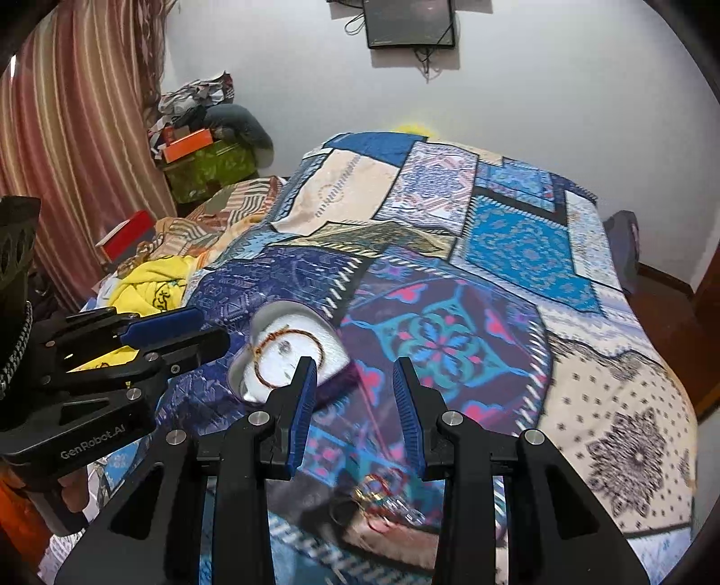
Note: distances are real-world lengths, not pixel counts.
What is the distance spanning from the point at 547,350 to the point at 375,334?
0.162m

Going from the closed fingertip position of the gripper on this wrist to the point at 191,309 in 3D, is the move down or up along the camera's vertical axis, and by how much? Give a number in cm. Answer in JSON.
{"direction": "up", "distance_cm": 2.9}

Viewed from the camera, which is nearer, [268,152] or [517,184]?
[517,184]

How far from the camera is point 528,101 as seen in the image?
815 mm

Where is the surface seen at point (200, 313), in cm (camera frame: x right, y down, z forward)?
(-9.8, 1.0, 16.2)

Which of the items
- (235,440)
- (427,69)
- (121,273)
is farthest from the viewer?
(427,69)

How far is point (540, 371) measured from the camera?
0.615 ft

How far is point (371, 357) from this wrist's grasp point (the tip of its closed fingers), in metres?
0.103

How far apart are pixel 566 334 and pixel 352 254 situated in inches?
10.16

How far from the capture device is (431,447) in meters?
0.069

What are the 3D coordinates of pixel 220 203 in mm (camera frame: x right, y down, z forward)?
(-532, -386, 1001)

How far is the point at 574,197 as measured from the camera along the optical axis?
0.464m

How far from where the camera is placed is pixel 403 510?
14.9 cm

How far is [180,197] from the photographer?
1454 mm

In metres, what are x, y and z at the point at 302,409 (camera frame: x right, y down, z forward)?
(-0.016, 0.038, 0.087)

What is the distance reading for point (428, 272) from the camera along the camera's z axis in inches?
11.06

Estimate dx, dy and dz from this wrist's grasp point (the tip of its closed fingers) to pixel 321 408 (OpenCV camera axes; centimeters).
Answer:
(-2.4, 5.1, 7.8)

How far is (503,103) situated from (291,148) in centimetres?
120.6

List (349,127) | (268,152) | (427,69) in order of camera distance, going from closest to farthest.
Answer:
(427,69) → (349,127) → (268,152)

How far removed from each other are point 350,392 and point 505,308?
17.2 cm

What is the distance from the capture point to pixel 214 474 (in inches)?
2.48

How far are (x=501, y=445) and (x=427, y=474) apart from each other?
0.082 ft

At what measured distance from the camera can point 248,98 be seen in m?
1.304

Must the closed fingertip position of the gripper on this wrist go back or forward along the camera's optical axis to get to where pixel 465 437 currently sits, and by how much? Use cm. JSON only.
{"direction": "back", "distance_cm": 6.2}

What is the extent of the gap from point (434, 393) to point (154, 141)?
202.0cm

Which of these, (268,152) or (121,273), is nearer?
(121,273)

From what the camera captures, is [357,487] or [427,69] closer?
[357,487]
